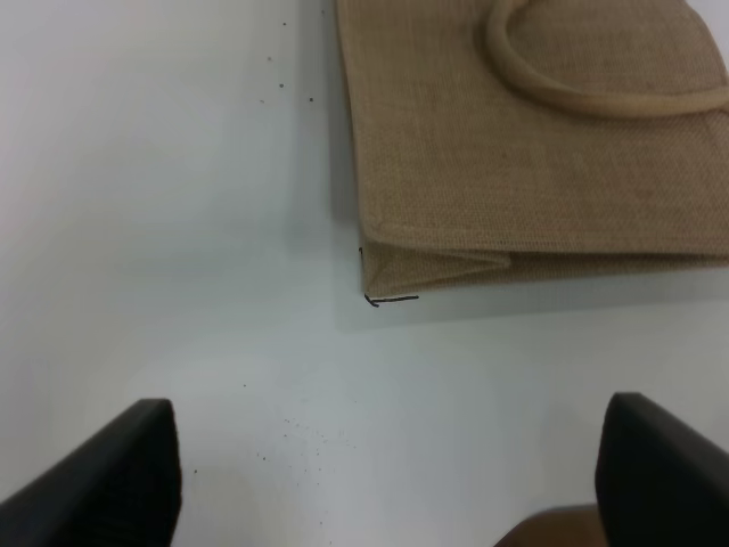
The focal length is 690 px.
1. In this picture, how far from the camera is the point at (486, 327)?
Somewhere near 38.1 cm.
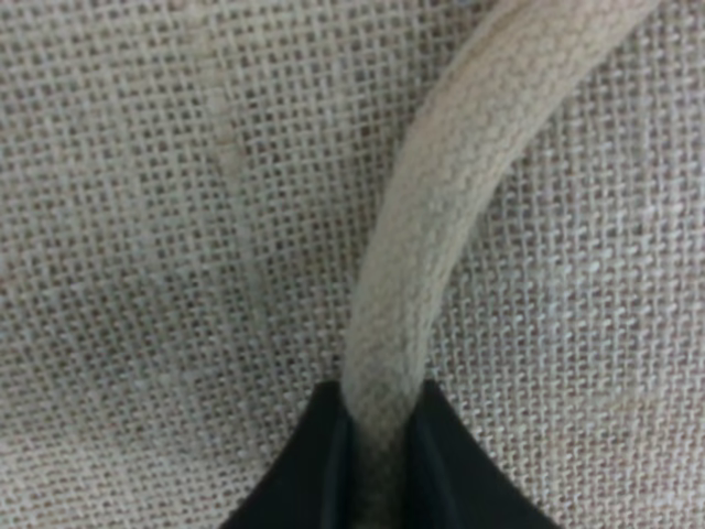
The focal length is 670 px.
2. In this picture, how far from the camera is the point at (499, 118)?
Somewhere near 9.4 cm.
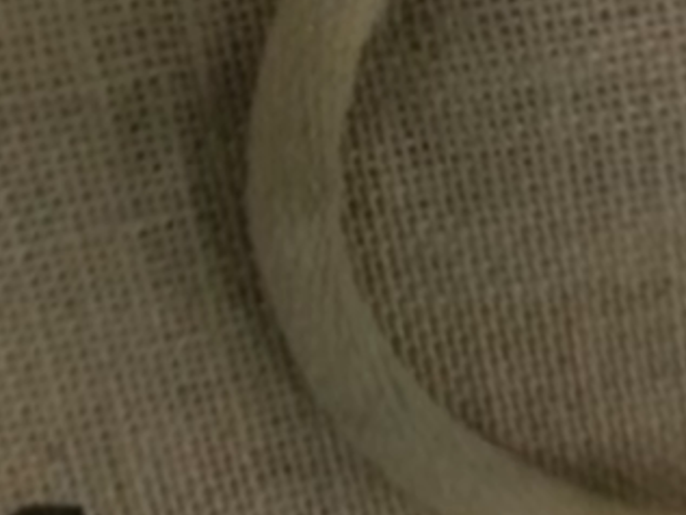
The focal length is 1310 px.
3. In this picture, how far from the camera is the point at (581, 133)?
Somewhere near 19.9 cm.
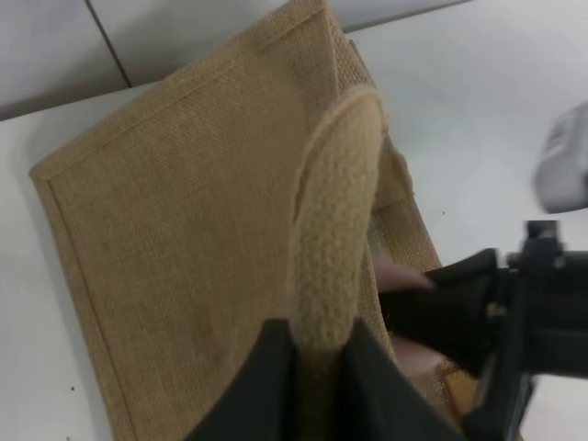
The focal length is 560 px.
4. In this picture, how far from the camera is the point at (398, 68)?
Somewhere near 48.3 cm.
